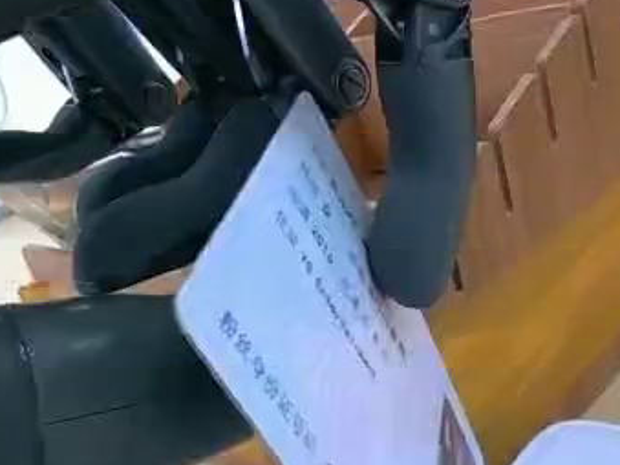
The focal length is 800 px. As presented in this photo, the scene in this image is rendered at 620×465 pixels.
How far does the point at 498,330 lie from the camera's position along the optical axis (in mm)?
193

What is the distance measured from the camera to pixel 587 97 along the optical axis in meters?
0.209

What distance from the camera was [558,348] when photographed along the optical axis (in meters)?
0.211

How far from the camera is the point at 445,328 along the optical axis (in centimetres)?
18.0

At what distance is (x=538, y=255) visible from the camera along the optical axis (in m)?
0.200

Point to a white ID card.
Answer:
[342,396]

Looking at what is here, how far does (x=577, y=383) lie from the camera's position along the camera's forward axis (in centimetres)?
21.9
